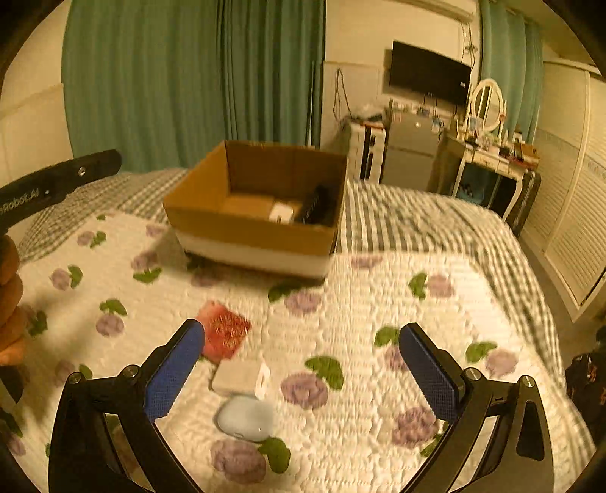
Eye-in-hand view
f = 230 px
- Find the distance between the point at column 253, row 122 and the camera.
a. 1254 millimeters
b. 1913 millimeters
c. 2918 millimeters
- b.
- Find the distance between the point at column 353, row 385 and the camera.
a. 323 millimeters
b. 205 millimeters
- b.
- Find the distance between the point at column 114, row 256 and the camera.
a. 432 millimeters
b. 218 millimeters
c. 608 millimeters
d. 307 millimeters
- d.
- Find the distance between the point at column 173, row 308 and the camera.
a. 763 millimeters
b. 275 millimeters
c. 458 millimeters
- b.
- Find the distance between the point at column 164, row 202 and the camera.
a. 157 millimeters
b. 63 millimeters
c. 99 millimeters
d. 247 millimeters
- d.
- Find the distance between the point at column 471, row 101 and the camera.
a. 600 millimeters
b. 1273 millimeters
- b.
